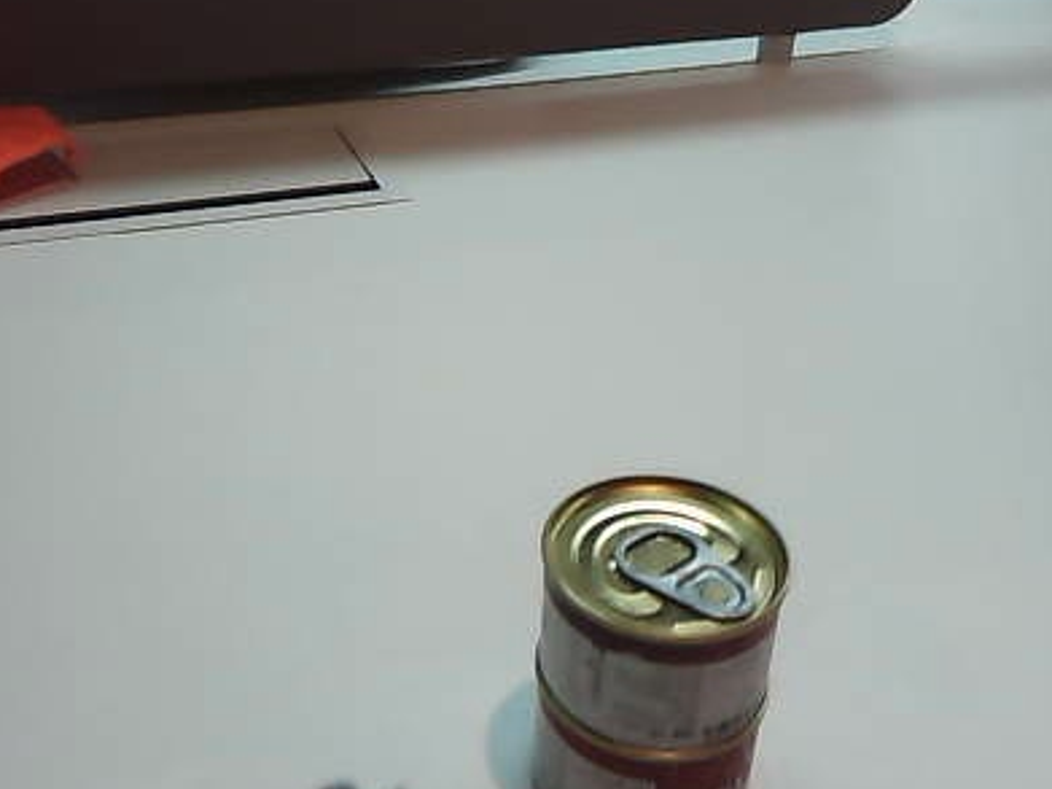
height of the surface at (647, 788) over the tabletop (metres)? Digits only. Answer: 0.03
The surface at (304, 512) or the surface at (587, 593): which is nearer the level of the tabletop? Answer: surface at (304, 512)
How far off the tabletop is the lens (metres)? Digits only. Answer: 0.24
